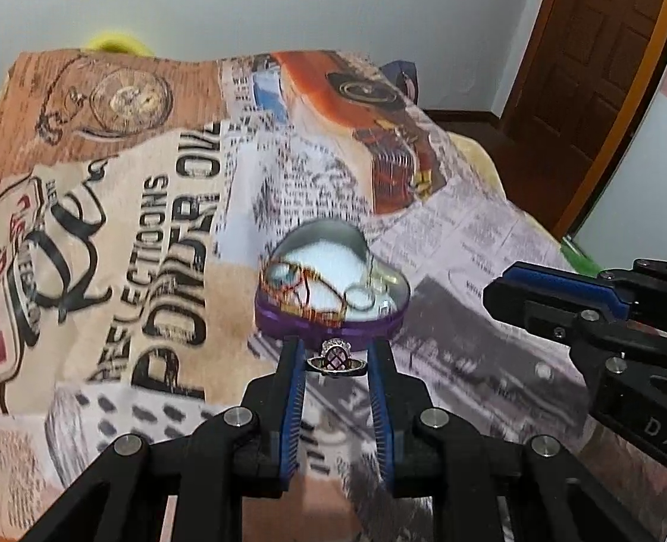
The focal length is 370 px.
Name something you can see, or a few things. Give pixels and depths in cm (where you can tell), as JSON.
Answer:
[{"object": "jewelled ring", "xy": [336, 358]}, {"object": "heart-shaped tin", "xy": [331, 289], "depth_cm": 24.8}, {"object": "printed blanket", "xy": [112, 241], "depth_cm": 24.8}]

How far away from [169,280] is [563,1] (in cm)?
218.5

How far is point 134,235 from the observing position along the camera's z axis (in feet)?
0.854

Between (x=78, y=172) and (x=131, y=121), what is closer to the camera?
(x=78, y=172)

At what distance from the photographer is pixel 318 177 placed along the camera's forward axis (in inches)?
13.50

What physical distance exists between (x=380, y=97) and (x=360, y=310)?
0.528 meters

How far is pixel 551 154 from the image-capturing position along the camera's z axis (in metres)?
1.703

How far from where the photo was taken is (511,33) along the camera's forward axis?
1.588 m

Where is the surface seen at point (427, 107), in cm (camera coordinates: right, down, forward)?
(51.0, -88.5, 180.1)

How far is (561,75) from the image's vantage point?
1.466 meters

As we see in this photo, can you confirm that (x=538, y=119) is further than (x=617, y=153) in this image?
Yes

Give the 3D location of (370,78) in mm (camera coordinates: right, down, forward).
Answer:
(73, -387, 662)

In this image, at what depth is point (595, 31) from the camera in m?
1.160

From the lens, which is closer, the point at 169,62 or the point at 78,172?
the point at 78,172

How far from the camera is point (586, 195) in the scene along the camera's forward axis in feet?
3.364

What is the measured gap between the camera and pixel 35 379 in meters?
0.169

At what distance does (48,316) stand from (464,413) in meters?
0.287

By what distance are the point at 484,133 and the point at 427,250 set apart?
1.988m
